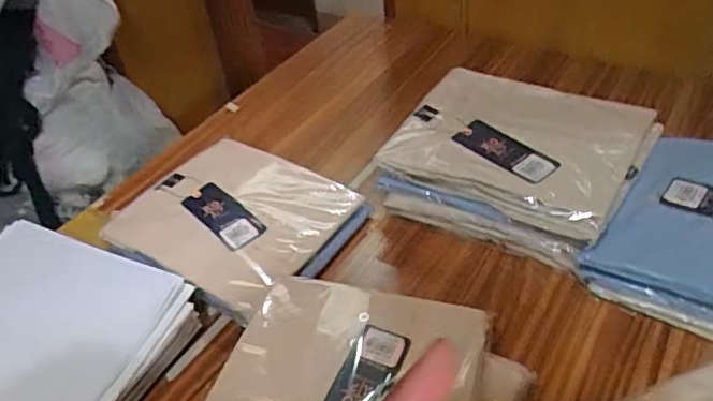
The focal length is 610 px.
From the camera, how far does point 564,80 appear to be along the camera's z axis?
3.165 ft

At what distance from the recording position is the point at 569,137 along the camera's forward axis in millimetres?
682

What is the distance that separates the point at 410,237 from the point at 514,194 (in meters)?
0.139

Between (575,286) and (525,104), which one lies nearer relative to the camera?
(575,286)

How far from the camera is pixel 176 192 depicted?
748 mm

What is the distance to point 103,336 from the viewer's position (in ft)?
2.010

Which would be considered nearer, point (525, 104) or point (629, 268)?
point (629, 268)

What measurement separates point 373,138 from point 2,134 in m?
0.955

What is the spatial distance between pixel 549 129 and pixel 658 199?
143mm

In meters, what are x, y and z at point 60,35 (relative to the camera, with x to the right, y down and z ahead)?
(-0.643, -0.358, 1.318)

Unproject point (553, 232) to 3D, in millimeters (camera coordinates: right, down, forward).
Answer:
(195, 31, 600)

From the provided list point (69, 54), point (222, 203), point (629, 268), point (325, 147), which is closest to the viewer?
point (629, 268)

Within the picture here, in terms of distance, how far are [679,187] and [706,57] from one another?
13.95 inches

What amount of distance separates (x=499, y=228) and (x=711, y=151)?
0.245 metres

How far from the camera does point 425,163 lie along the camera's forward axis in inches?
26.07

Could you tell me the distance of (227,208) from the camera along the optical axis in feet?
2.316

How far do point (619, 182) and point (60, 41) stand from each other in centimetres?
119.8

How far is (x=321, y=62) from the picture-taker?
0.995 meters

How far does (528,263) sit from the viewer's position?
26.15 inches

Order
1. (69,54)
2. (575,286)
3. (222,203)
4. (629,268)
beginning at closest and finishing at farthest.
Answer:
(629,268) → (575,286) → (222,203) → (69,54)

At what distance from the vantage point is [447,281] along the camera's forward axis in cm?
67.1

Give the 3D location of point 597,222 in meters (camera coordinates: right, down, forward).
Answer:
(0.228, 0.021, 0.574)
